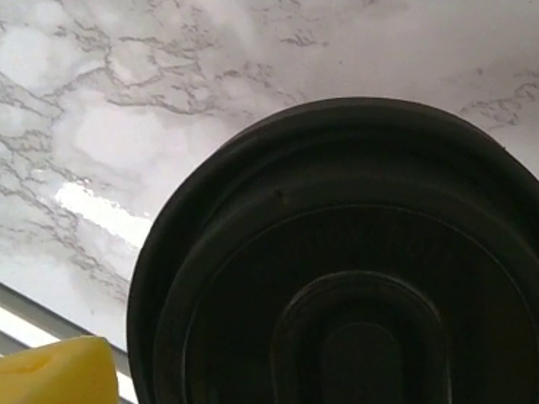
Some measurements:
distance, fingertips to the takeout coffee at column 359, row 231	2.2 cm.
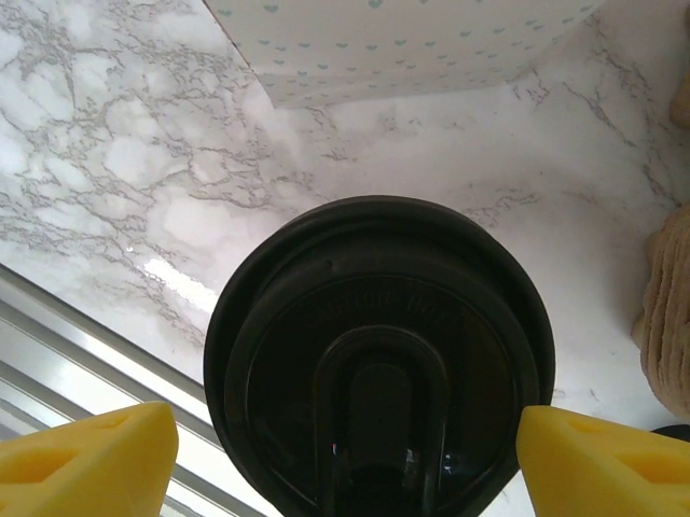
distance, fingertips to the paper bag at column 399, row 43	11.1 cm.
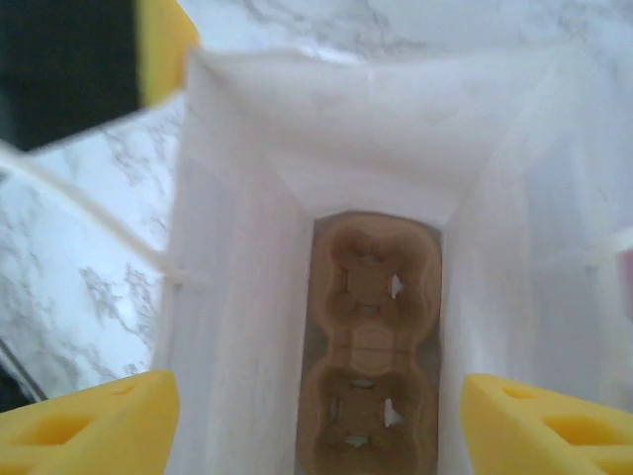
distance, fingertips to the pulp cup carrier at column 371, row 337	22.2 cm.
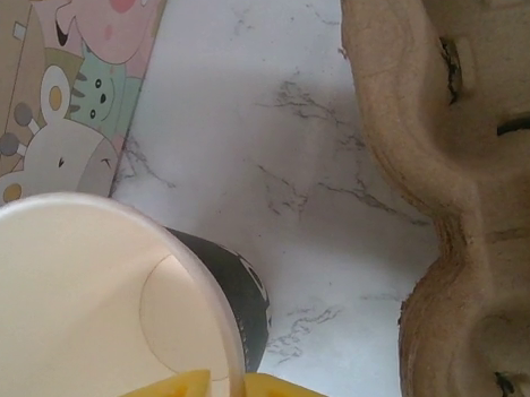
distance, fingertips to the cup at column 78, row 331	8.5 cm.
